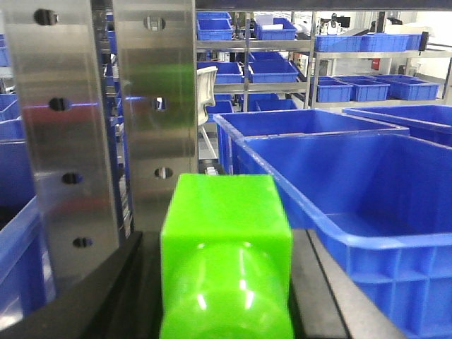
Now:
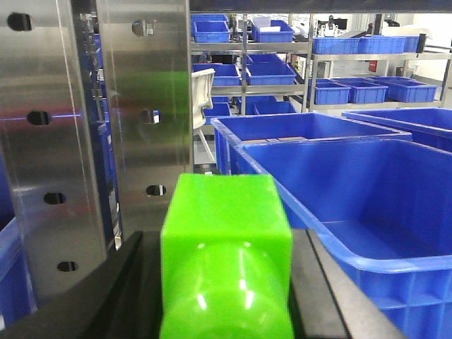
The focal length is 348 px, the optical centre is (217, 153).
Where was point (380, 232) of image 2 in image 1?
[377, 224]
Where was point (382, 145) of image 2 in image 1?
[380, 139]
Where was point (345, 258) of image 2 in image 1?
[336, 235]
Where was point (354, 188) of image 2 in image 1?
[353, 181]
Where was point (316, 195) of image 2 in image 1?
[315, 187]
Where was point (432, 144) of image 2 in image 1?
[429, 138]
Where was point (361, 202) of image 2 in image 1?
[359, 194]
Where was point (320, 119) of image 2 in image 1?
[321, 115]
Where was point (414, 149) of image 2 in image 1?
[411, 143]
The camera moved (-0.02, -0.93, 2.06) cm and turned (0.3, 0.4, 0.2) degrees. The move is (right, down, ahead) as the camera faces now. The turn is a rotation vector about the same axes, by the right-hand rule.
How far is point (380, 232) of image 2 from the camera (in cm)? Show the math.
Match in image 1: (377, 224)
Lens distortion: small
Corrected for the turn = (377, 224) rotated by (-0.3, -0.4, -0.2) degrees = (374, 225)
Parallax in y = 225 - 232 = -7 px, too small to triangulate
Depth ≈ 62.1 cm
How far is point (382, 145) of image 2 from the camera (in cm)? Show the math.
Match in image 1: (380, 139)
Lens distortion: small
Corrected for the turn = (380, 139) rotated by (-0.3, -0.4, -0.2) degrees = (377, 140)
Parallax in x = 377 - 382 = -5 px, too small to triangulate
Depth ≈ 64.3 cm
